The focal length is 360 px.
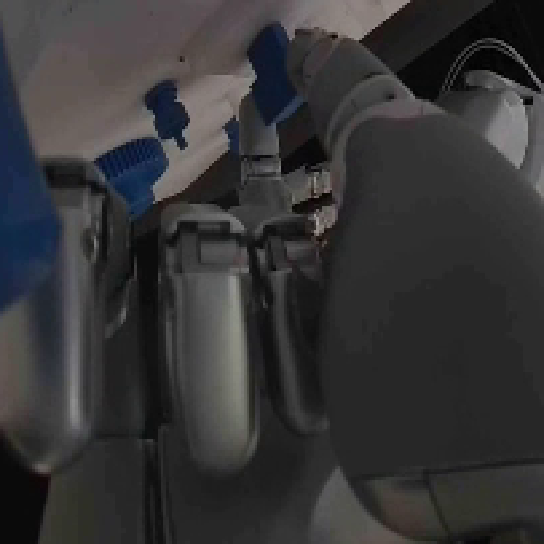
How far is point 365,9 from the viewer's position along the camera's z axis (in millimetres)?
171

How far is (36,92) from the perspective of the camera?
8.3 centimetres

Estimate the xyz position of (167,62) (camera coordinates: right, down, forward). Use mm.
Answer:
(-40, -58, 119)

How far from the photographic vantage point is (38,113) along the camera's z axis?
0.308 ft

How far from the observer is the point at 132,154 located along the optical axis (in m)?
0.161

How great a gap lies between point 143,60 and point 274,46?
0.156 feet

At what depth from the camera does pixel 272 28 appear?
12.0 cm

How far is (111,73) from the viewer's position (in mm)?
103

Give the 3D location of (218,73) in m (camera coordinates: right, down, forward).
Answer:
(-0.023, -0.061, 0.132)

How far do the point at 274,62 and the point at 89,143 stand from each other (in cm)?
8.0

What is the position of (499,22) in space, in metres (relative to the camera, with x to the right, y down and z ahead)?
(0.836, -0.717, 1.002)

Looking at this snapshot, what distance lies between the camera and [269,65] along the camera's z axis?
12.4cm

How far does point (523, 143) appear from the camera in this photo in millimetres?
301

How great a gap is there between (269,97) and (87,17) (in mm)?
75

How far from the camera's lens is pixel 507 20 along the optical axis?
994 millimetres

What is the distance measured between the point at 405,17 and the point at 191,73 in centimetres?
23.0

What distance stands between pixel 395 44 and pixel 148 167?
306 mm

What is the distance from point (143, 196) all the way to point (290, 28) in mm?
102
